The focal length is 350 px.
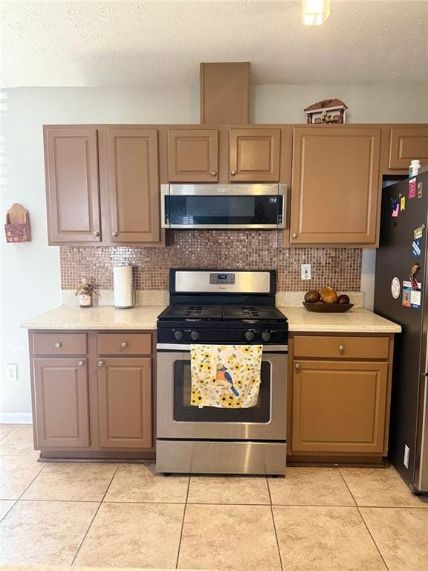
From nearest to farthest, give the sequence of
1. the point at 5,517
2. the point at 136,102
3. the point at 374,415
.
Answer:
the point at 5,517
the point at 374,415
the point at 136,102

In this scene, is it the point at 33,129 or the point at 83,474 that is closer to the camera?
the point at 83,474

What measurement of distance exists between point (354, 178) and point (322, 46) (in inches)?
31.6

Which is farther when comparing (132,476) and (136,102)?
(136,102)

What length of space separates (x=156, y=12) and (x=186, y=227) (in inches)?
45.0

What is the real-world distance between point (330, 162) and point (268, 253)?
2.46 ft

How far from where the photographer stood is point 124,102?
2.66m

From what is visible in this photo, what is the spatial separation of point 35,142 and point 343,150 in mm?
2242

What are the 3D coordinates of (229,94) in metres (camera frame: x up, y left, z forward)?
(1.29, -0.11, 2.39)

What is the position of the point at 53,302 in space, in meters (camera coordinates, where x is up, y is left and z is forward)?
(-0.13, 1.28, 2.82)

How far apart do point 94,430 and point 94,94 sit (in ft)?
7.81

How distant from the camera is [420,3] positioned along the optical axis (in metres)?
1.76

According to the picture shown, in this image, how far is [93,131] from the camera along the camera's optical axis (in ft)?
7.68

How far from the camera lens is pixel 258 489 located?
6.73 ft

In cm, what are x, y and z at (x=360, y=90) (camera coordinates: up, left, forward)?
(143, -108, 260)

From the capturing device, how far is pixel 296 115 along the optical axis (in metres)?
2.63

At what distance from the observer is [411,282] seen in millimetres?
2018

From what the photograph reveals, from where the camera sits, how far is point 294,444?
222 centimetres

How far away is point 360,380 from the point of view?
2.16 m

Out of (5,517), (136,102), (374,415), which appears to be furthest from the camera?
(136,102)

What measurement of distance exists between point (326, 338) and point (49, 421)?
1.80 metres

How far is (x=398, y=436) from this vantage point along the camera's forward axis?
2.16 metres

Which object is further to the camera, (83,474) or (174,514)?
(83,474)
